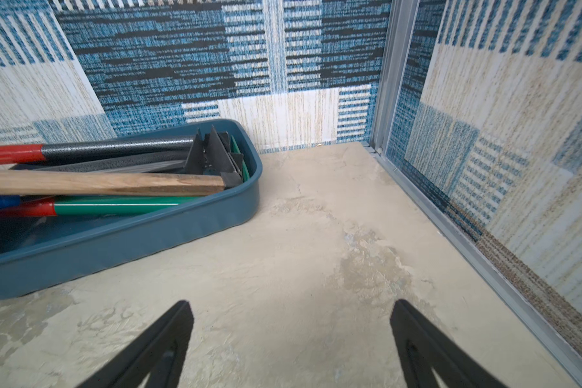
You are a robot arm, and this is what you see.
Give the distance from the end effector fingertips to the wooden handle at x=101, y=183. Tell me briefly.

Right now, the wooden handle at x=101, y=183 is 0.262 m from the gripper tips.

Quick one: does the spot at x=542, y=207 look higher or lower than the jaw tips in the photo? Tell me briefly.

In the photo, the spot at x=542, y=207 appears higher than the jaw tips.

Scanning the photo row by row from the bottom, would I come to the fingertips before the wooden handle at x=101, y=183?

Yes.

